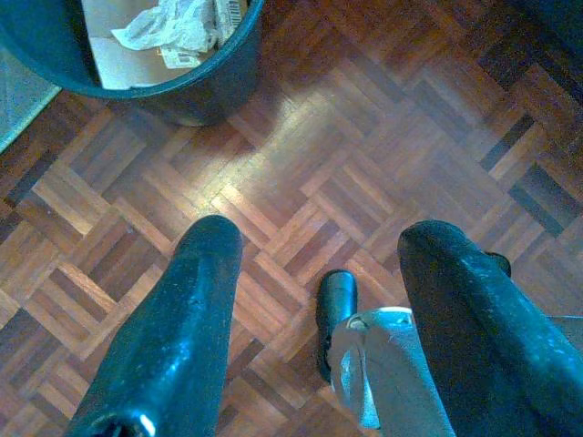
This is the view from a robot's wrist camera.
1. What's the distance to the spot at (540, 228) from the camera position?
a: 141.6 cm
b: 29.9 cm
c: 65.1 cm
c
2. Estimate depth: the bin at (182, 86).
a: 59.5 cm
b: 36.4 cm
b
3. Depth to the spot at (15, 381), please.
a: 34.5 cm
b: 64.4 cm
b
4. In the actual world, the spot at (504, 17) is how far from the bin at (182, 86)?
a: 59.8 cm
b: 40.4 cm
a
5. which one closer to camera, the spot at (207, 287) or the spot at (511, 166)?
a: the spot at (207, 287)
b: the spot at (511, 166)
a
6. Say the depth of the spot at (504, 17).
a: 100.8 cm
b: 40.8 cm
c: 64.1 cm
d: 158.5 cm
c
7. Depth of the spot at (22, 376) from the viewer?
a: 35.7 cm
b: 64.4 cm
b
